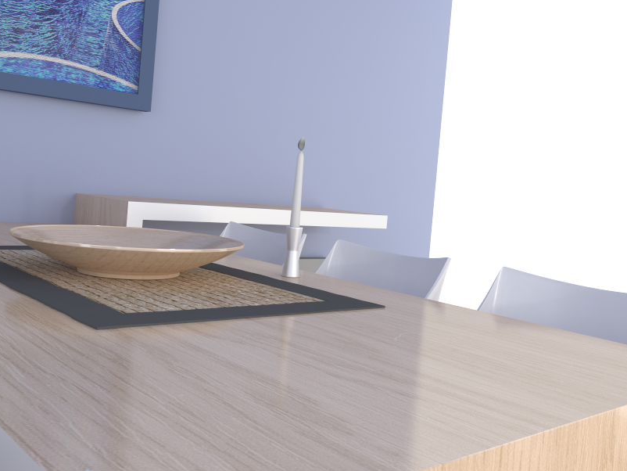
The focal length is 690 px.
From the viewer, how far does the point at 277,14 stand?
129 inches

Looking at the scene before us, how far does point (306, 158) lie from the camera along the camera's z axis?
348 centimetres

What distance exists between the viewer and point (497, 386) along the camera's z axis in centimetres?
86

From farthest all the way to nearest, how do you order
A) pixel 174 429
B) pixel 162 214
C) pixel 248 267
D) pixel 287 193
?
1. pixel 287 193
2. pixel 162 214
3. pixel 248 267
4. pixel 174 429

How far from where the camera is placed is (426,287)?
1.86 metres

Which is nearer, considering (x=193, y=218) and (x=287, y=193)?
(x=193, y=218)

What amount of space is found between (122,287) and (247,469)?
86 centimetres

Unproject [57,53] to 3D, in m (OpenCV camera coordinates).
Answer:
(-0.95, -0.67, 2.57)

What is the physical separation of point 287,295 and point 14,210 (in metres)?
1.61

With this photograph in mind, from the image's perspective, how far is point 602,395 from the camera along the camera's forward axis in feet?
2.80

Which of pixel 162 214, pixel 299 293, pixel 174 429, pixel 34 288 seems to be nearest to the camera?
pixel 174 429

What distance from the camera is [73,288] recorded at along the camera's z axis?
129 centimetres

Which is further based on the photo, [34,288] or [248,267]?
[248,267]

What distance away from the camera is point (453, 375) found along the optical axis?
2.93 ft

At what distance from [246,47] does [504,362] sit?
250 centimetres

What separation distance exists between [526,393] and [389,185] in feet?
10.2

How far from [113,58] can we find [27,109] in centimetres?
38

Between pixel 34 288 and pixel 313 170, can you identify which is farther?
pixel 313 170

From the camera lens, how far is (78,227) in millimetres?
1704

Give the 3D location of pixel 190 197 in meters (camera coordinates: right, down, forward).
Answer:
(-0.54, -0.17, 3.08)

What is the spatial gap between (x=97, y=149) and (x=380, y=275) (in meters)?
1.38

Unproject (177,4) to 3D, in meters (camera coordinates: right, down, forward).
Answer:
(-0.58, -0.98, 2.93)

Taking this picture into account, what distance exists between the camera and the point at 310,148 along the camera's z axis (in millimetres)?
3493
